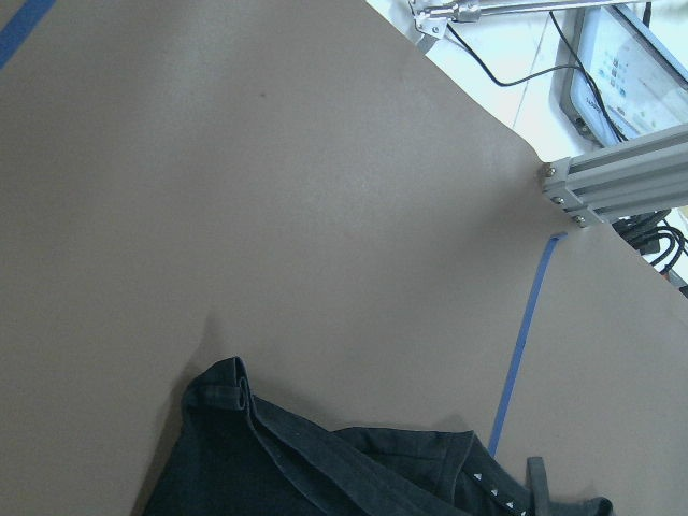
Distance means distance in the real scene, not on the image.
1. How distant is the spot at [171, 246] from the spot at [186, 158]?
0.052 meters
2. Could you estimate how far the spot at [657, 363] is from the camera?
I'd say 0.519 meters.
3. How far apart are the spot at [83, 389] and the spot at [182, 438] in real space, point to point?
About 0.057 meters apart.
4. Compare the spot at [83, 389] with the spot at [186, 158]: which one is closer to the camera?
The spot at [83, 389] is nearer the lens.
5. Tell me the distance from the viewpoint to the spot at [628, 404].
0.485 meters or so.
